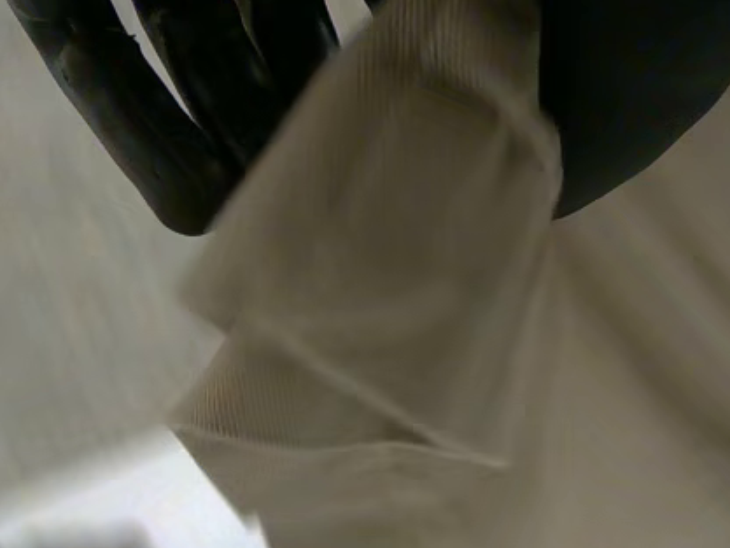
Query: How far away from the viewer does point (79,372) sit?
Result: 65.2 centimetres
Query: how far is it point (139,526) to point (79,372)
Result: 17.0 centimetres
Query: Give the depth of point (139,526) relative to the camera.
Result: 55.6 centimetres
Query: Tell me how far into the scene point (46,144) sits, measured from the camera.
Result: 58.8 centimetres
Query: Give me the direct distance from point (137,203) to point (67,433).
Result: 23.6 centimetres
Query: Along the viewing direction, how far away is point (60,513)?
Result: 59.7 centimetres
